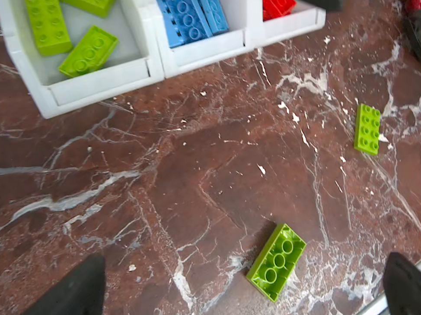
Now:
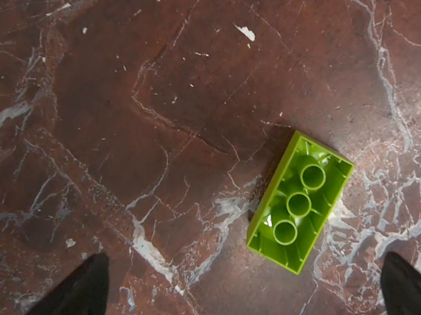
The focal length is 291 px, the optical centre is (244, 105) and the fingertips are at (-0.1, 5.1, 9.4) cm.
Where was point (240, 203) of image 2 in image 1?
[242, 261]
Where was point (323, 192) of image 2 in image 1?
[290, 257]
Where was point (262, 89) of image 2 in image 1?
[264, 199]
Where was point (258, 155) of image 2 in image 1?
[256, 234]
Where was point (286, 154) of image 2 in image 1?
[274, 233]
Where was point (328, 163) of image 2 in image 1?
[295, 241]
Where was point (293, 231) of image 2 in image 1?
[274, 275]
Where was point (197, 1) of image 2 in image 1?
[242, 148]
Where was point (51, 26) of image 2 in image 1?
[167, 136]
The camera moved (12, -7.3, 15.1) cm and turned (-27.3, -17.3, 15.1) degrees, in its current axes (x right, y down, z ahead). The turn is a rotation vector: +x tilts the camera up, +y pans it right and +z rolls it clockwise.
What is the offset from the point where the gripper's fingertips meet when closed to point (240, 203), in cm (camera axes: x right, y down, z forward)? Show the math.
In image 1: (242, 261)
Lens distortion: small
With the camera's turn undone = (242, 261) rotated by (27.3, 17.3, -15.1) degrees = (349, 98)
Disparity in x = 349 - 240 = 109 px
Pixels from centre = 349 - 244 = 105 px
Depth = (focal length * move right - pixels from centre * move ahead) / disparity = (291 * 12 - 105 * 15.1) / 109 = (3492 - 1585.5) / 109 = 1906.5 / 109 = 17.5 cm
Right of the camera ≈ -0.2 cm
Down from the camera ≈ 5.5 cm
Offset = (right, down, depth) - fingertips = (-0.2, 5.5, 17.5) - (-0.1, 5.1, 9.4) = (-0.1, 0.4, 8.1) cm
Between the fingers? no
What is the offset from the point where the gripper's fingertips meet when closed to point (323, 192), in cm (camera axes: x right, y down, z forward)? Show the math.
In image 1: (290, 257)
Lens distortion: small, but non-square pixels can throw off triangulation
Depth ≈ 15.7 cm
Right of the camera ≈ 4.3 cm
Down from the camera ≈ 4.4 cm
Offset = (right, down, depth) - fingertips = (4.3, 4.4, 15.7) - (-0.1, 5.1, 9.4) = (4.4, -0.7, 6.3) cm
Between the fingers? no
